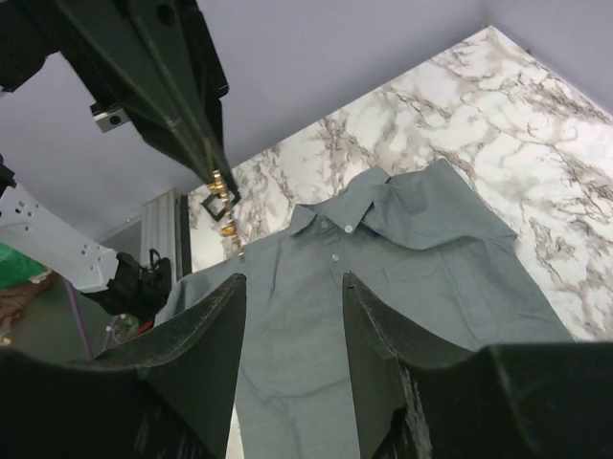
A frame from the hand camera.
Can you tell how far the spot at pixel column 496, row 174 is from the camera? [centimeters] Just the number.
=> 54.5
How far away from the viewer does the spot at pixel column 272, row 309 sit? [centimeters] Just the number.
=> 55.7
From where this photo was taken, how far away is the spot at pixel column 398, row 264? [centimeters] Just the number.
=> 53.4
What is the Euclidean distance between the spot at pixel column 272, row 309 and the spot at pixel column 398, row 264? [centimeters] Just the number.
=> 19.5
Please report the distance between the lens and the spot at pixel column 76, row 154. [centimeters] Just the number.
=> 75.0
